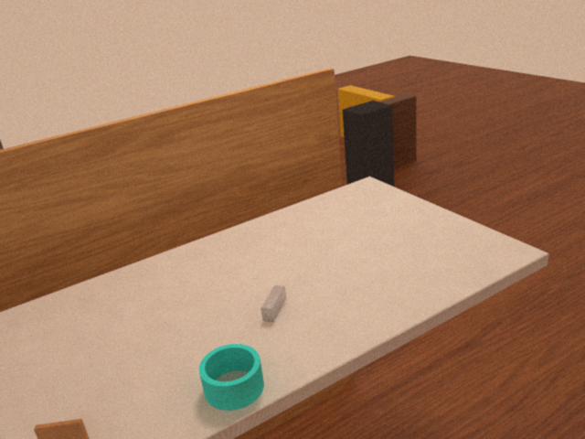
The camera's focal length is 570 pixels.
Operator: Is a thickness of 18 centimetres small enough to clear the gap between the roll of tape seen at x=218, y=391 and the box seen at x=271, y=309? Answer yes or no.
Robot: no
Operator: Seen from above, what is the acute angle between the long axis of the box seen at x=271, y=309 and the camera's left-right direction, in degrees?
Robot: roughly 72°
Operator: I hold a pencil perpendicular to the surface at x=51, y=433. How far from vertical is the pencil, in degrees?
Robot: roughly 90°
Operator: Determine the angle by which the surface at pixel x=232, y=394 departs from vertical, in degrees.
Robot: roughly 0°
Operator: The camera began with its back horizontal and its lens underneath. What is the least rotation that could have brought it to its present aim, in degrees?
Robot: roughly 63°
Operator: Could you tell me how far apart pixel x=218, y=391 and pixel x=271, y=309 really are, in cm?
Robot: roughly 21 centimetres
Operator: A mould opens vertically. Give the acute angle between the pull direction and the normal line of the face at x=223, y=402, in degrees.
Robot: roughly 90°
